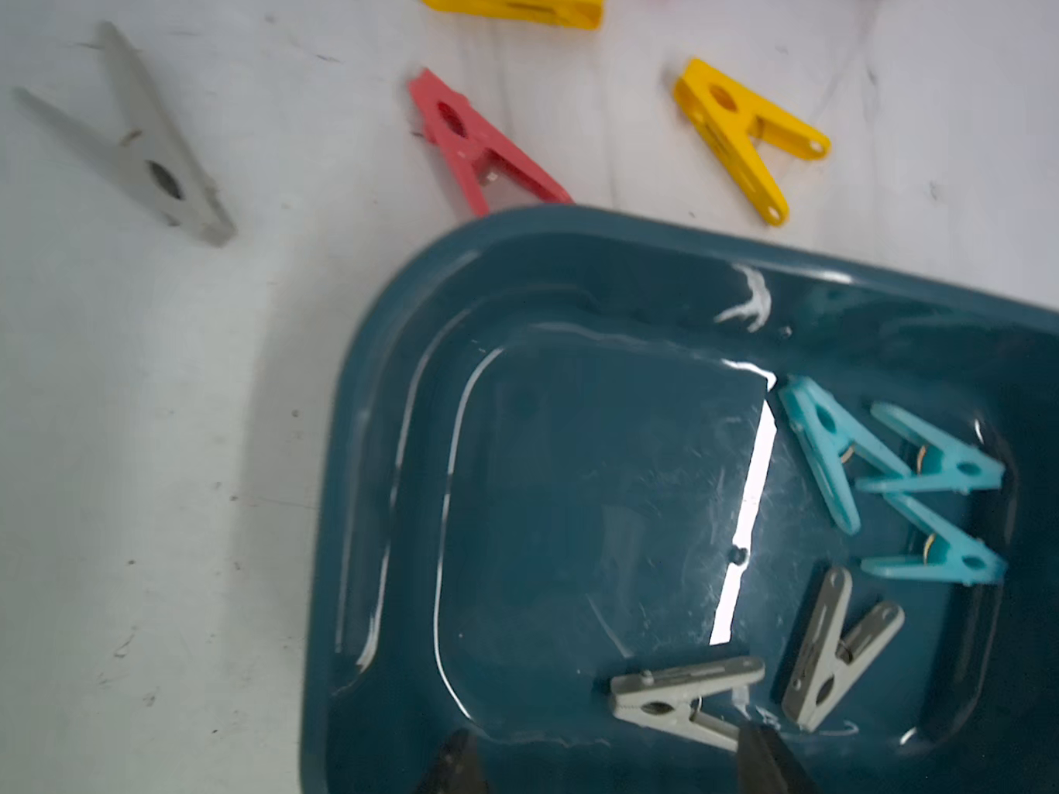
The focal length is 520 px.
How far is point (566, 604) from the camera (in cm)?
17.8
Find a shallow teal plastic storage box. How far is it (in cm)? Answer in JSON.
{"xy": [548, 545], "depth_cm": 17.5}
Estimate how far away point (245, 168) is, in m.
0.15
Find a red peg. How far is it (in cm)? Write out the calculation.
Position in the image: (476, 149)
Opposite edges: (455, 180), (500, 132)
Size in the image = √((500 − 455)² + (180 − 132)²) = 66 px
True size ≈ 1.9 cm
Distance from the camera = focal length × true size / size in the image = 520 × 1.9 / 66 = 15.0 cm
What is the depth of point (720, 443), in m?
0.18
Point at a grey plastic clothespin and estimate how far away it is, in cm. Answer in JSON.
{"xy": [150, 165], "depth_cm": 14.8}
